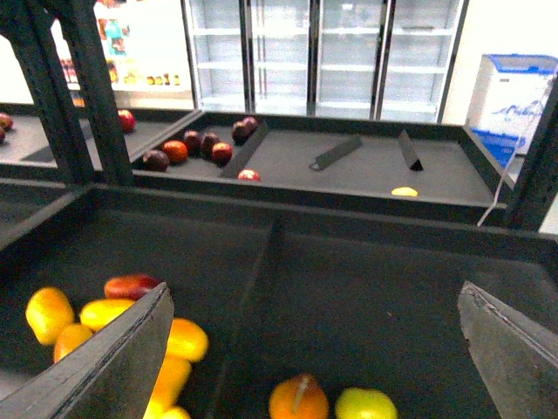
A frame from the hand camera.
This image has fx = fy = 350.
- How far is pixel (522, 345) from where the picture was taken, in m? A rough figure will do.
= 0.08
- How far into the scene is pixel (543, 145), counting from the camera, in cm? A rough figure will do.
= 70
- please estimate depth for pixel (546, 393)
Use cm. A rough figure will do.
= 7
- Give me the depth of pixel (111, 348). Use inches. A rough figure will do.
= 3
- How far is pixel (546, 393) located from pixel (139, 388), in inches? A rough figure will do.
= 3
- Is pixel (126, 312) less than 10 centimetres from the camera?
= yep
